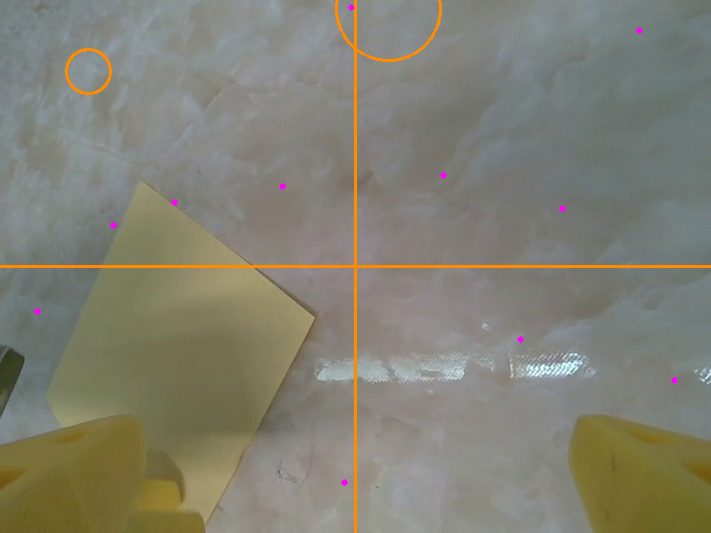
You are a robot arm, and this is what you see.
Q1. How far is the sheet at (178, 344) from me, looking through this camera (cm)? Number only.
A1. 26.4

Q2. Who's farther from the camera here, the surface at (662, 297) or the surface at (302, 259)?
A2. surface at (302, 259)

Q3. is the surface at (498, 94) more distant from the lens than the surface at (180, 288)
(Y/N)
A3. N

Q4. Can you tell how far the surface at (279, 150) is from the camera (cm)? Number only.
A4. 24.7

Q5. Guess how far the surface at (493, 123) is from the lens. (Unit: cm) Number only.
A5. 19.0

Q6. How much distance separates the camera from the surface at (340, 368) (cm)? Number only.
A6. 20.9

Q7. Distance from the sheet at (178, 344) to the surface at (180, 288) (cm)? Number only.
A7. 3.5

